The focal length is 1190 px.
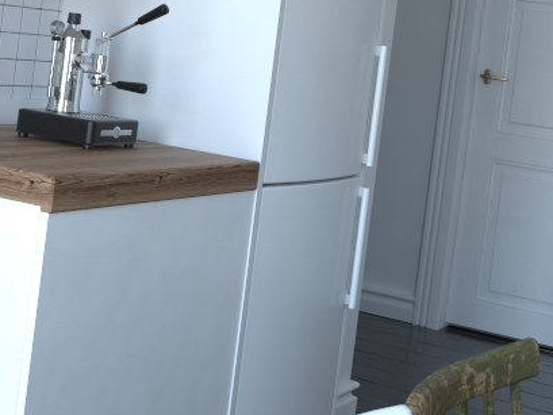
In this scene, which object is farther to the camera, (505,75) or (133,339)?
(505,75)

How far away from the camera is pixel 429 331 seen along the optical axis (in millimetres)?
5232

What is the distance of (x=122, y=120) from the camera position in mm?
2986

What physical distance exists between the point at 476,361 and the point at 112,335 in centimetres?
122

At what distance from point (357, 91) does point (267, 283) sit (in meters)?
0.64

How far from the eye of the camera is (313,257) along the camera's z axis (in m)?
3.36

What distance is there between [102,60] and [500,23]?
102 inches

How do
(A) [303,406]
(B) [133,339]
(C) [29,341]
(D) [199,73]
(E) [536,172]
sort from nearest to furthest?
(C) [29,341], (B) [133,339], (D) [199,73], (A) [303,406], (E) [536,172]

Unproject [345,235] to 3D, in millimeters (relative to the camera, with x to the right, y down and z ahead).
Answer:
(205, 82, 3548)

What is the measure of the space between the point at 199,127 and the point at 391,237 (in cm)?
237

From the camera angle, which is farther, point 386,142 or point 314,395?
point 386,142

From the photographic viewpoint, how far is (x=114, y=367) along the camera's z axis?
2.70 metres

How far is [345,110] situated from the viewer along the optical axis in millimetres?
3379

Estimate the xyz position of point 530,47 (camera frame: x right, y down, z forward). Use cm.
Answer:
(110, -68, 504)

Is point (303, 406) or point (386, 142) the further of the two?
point (386, 142)

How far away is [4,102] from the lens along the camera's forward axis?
10.6ft

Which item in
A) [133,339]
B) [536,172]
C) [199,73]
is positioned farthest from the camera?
[536,172]

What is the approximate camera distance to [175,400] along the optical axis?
9.64ft

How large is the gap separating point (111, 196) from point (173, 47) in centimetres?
74

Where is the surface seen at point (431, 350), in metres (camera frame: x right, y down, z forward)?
(0.63, 0.58, 4.92)

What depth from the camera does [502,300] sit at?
5205mm

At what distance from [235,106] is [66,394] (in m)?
0.89

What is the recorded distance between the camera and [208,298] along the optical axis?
117 inches
